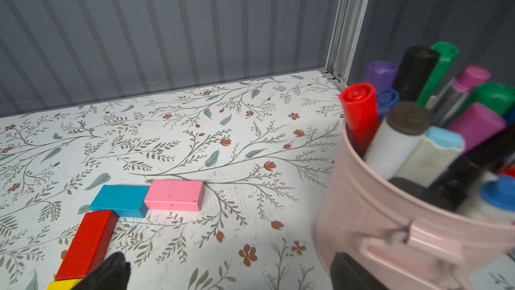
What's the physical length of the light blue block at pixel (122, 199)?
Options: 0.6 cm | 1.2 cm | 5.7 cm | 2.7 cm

5.7 cm

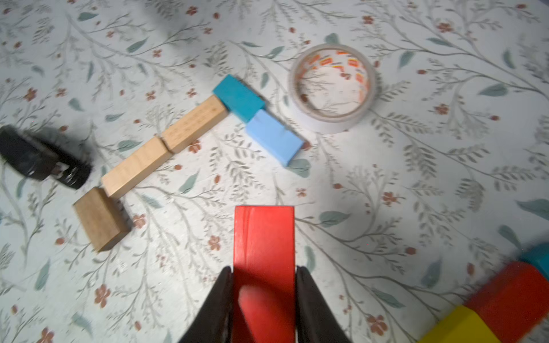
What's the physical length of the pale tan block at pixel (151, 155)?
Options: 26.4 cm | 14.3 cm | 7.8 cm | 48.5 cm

7.8 cm

